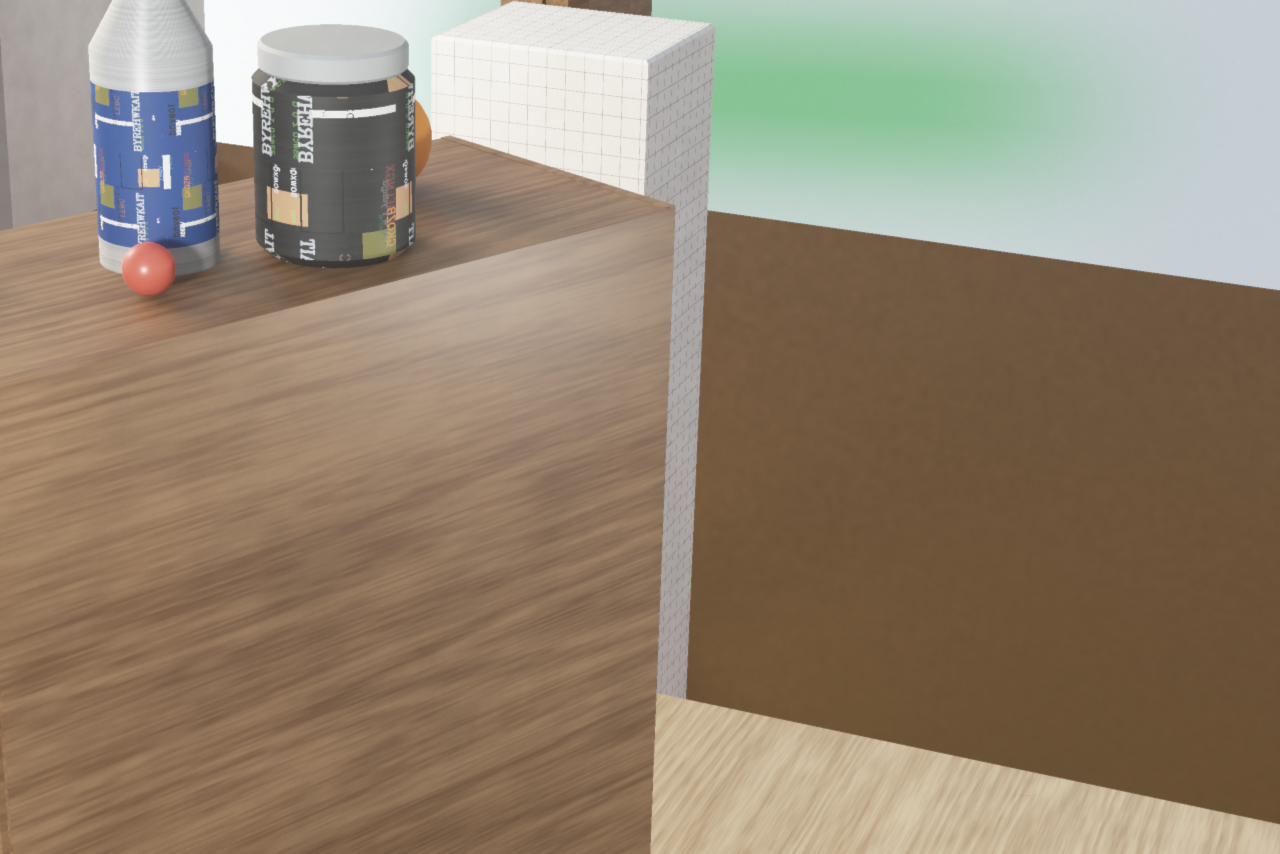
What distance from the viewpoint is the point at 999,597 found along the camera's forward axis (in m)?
4.085

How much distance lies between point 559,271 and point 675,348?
1.472 metres

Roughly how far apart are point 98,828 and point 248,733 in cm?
9.5

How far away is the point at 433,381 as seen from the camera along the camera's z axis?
1275 mm

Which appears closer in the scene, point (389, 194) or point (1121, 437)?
point (389, 194)

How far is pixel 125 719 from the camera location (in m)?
1.189

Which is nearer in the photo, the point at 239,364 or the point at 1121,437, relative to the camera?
the point at 239,364

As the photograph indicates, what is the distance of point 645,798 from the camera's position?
1.512 meters

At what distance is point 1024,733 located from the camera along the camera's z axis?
364.2cm

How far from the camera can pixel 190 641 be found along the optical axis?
1205 mm

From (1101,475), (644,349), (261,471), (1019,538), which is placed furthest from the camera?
(1101,475)

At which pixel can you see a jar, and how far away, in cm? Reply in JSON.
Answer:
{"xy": [334, 145], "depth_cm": 122.0}

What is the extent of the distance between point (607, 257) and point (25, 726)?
1.363 feet

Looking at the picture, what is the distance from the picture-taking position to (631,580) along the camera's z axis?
1440mm

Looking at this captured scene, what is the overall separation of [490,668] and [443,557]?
0.089m

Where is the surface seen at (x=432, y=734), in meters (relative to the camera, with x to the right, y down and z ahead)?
(-0.118, 0.174, 1.353)

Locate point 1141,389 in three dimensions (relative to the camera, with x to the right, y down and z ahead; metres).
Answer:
(1.061, -0.079, 5.054)

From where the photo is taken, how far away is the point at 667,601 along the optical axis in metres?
2.918
